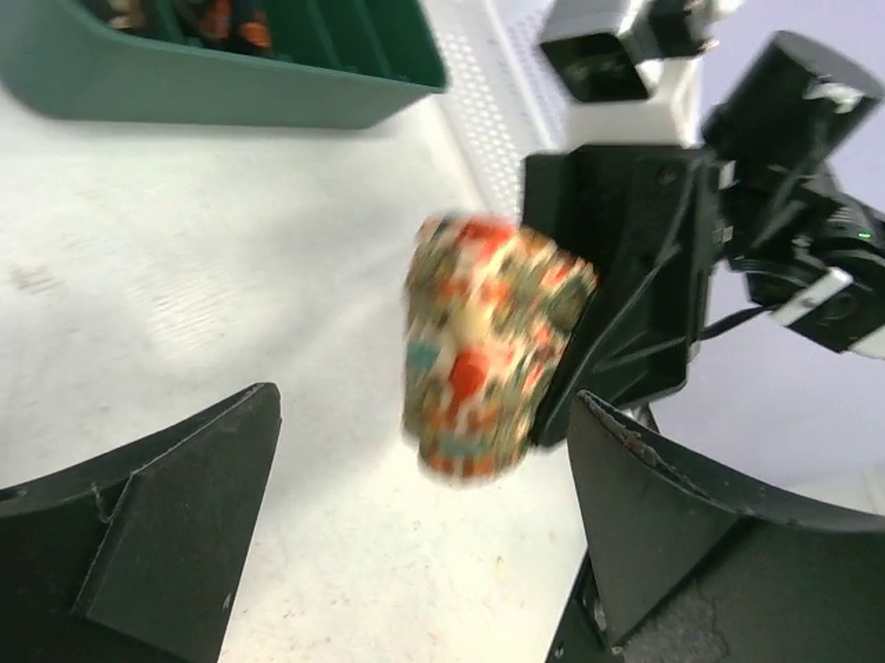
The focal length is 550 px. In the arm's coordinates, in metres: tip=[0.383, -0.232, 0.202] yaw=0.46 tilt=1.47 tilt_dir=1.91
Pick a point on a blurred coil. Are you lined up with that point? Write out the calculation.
Blurred coil: pixel (486, 346)
Where the gripper would land if lowered vertically: (127, 496)
Error right in the image ~ 0.010 m
Error up in the image ~ 0.016 m
Image right, in the arm's axes = (cos(yaw), sin(yaw)) = (cos(0.46), sin(0.46)) = (0.896, 0.444)
Image up, in the arm's axes = (-sin(yaw), cos(yaw)) = (-0.444, 0.896)
Move = error right * image right + error up * image up = 0.010 * (0.896, 0.444) + 0.016 * (-0.444, 0.896) = (0.002, 0.019) m
New position = tip + move = (0.383, -0.232) + (0.002, 0.019) = (0.385, -0.213) m
Length of the move = sqrt(0.002**2 + 0.019**2) = 0.019 m
Lined up (within 0.02 m)? 0.019 < 0.02, so yes
